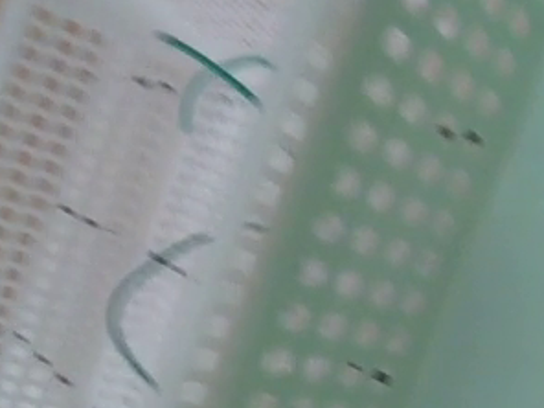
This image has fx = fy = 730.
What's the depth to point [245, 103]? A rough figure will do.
40 centimeters.
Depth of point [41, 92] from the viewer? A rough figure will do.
41 centimeters.
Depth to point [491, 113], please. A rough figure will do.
25 centimeters.
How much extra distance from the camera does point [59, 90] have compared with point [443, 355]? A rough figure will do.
16 centimeters.
